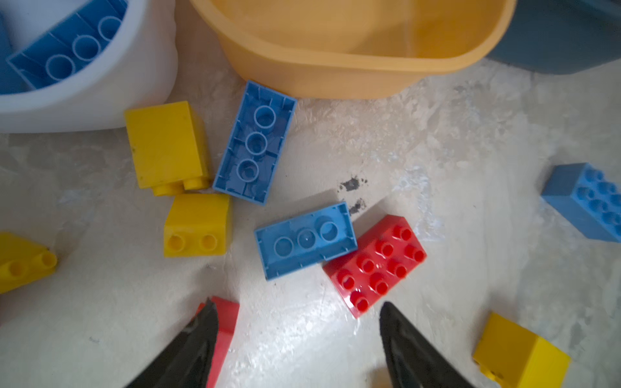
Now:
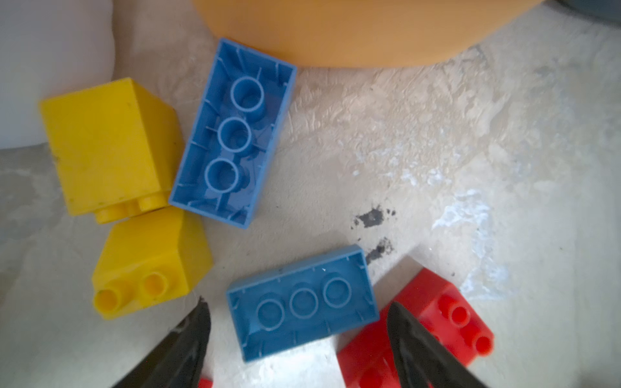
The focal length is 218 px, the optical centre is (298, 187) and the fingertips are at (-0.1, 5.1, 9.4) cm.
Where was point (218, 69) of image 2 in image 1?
[245, 100]
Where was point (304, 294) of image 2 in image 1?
[307, 233]
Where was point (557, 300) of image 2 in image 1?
[472, 241]
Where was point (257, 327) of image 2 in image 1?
[274, 257]
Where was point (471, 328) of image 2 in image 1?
[412, 245]
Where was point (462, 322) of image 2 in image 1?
[407, 239]
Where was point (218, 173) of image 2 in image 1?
[245, 168]
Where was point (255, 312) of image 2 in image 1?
[273, 246]
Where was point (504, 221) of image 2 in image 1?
[438, 187]
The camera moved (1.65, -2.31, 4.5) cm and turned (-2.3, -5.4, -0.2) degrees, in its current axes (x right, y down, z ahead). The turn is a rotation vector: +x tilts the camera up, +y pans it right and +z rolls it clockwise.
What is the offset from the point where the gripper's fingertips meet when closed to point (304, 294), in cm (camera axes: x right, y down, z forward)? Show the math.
In image 1: (307, 233)
Lens distortion: small
Corrected for the turn = (307, 233) rotated by (2.3, 5.4, 0.2) degrees = (327, 224)
Shift in y = 224 - 294 = -70 px
Pixels from centre = 224 - 187 = 37 px
Depth = (focal length * move down - pixels from centre * move ahead) / shift = (218 * (-2.31) - 37 * 4.5) / (-70) = (-503.58 - 166.5) / (-70) = -670.08 / (-70) = 9.6 cm
Right of the camera ≈ 0.3 cm
Down from the camera ≈ 4.4 cm
Offset = (right, down, depth) - fingertips = (0.3, 4.4, 9.6) - (-0.1, 5.1, 9.4) = (0.4, -0.7, 0.2) cm
If I closed now, would that point be between the fingertips? yes
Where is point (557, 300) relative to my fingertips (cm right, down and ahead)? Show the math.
In image 1: (472, 241)
Lens distortion: small
Corrected for the turn = (472, 241) rotated by (2.3, 5.4, 0.2) degrees = (506, 237)
Shift in y = 237 - 300 = -63 px
Pixels from centre = 237 - 187 = 50 px
Depth = (focal length * move down - pixels from centre * move ahead) / shift = (218 * (-2.31) - 50 * 4.5) / (-63) = (-503.58 - 225) / (-63) = -728.58 / (-63) = 11.6 cm
Right of the camera ≈ 13.8 cm
Down from the camera ≈ 5.7 cm
Offset = (right, down, depth) - fingertips = (13.8, 5.7, 11.6) - (-0.1, 5.1, 9.4) = (13.9, 0.6, 2.2) cm
If I closed now, would that point be between the fingertips? no
